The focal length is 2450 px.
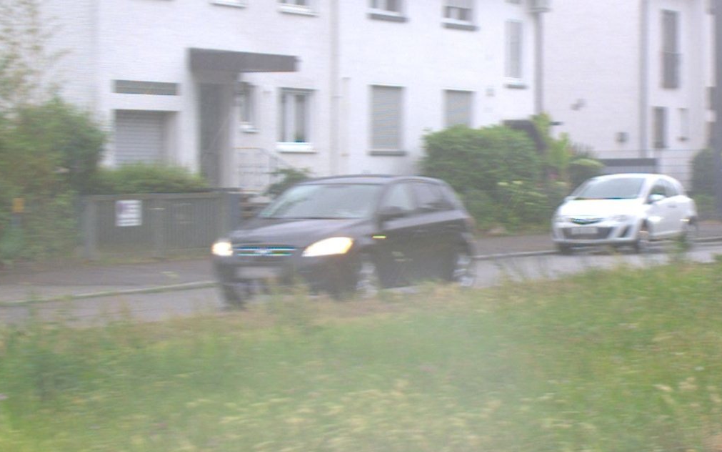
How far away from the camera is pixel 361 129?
167 ft

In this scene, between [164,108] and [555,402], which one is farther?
[164,108]

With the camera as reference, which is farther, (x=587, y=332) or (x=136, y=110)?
(x=136, y=110)

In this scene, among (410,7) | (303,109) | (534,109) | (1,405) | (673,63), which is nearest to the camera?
(1,405)

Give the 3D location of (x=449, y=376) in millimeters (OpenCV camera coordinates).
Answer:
(447, 755, 12414)

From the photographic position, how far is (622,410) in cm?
1225

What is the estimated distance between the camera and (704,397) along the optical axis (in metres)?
12.9

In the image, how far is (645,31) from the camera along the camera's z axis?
223 ft

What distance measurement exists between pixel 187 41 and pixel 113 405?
113ft

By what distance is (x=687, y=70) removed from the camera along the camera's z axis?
69.4m

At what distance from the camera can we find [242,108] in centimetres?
4703

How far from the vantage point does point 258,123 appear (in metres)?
47.1

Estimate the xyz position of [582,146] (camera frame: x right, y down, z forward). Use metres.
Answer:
(5.09, -1.80, 56.28)

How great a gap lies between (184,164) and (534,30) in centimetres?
2004

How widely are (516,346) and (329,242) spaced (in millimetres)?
11961

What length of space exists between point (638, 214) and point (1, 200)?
1391 cm

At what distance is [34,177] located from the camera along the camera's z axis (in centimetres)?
3563

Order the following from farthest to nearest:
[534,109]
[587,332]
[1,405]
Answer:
[534,109] → [587,332] → [1,405]

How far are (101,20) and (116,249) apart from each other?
6816 mm

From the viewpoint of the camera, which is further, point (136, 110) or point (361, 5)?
point (361, 5)

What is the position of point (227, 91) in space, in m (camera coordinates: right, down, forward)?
(-2.54, -2.54, 46.57)

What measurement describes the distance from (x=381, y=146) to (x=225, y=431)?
4172 cm

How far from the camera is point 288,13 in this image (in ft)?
158
